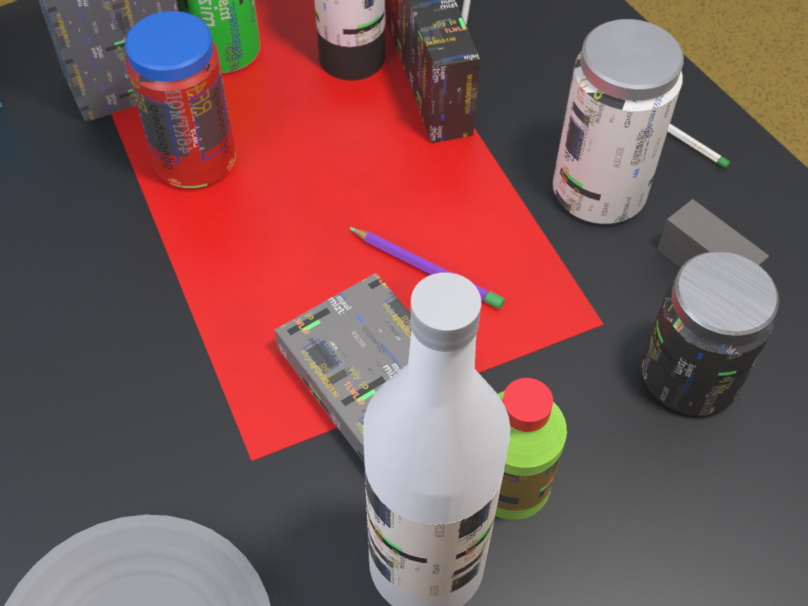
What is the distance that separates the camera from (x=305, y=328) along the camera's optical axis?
0.777 m

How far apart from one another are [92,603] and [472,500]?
285 mm

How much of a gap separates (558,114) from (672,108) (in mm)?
171

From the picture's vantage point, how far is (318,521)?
0.721 metres

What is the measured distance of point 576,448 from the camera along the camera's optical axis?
0.754m

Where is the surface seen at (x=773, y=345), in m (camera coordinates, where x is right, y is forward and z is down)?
(0.277, 0.804, 0.032)

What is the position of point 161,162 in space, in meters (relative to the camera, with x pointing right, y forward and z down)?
(-0.195, 0.860, -0.113)

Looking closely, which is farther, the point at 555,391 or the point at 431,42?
the point at 431,42

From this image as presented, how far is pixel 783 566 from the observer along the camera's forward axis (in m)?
0.707

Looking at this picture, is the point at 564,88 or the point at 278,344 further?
the point at 564,88

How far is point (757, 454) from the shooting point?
2.470 feet

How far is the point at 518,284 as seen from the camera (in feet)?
2.733

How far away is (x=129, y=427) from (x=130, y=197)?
0.214 m

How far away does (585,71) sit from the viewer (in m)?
0.763

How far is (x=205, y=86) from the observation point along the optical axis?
80.0cm

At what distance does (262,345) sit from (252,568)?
181 millimetres

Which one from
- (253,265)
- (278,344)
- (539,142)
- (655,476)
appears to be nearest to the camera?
(655,476)
